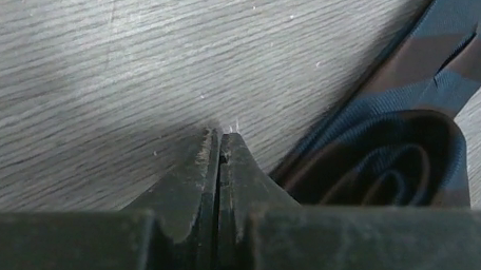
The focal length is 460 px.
How far forward must the end effector still travel before its fingertips draw even with the striped fabric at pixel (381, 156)? Reply in plain English.

Around 1.6 centimetres to go.

lateral delta fingertips to the striped fabric
Reply in plain English.

6.7 centimetres to the right, roughly.

